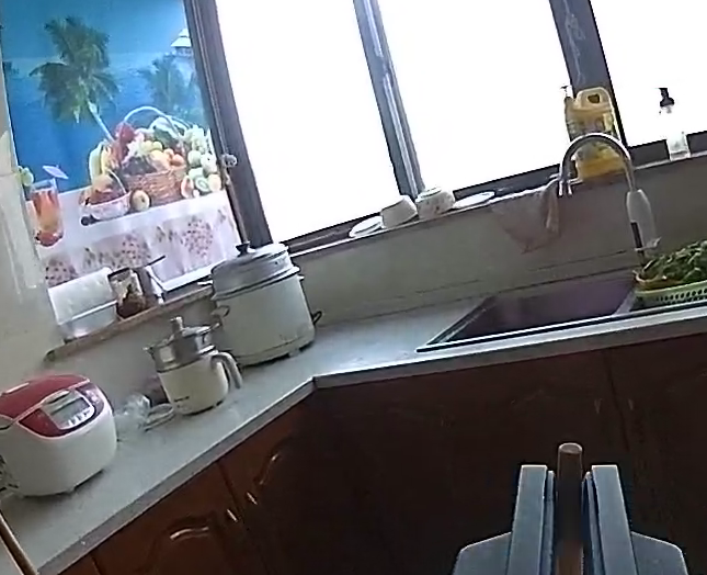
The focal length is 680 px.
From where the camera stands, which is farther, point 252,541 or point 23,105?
point 23,105

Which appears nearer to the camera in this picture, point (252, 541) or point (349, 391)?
point (252, 541)

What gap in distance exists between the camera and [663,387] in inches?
45.24

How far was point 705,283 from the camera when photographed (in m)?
1.170

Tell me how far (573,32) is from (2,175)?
1624mm

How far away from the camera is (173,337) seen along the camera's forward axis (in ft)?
5.288

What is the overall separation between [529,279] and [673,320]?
2.298 ft

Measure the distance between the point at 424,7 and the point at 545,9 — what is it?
0.404m

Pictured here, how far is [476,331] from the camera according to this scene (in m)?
1.622

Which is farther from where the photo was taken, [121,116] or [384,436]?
[121,116]

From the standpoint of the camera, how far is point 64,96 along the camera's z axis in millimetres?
1918

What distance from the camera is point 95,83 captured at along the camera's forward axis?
2.025 metres

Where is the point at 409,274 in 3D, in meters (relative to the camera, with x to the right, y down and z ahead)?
(0.169, -0.038, 2.043)

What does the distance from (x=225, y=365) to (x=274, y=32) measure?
129.7 cm

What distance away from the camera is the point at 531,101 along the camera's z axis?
1.912m

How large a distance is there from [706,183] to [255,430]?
121.0 centimetres

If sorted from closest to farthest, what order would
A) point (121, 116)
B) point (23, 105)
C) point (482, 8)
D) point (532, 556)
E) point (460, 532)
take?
point (532, 556) < point (460, 532) < point (23, 105) < point (482, 8) < point (121, 116)

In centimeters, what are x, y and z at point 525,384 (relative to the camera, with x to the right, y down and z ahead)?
(33.9, 19.4, 130.5)

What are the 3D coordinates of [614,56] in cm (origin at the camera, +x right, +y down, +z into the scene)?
(70.3, -66.4, 172.7)

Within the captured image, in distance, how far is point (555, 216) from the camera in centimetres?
171.6

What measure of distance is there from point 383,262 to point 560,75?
2.555 feet

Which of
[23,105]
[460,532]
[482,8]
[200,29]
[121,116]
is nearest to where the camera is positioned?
[460,532]

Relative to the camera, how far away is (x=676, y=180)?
152.2cm
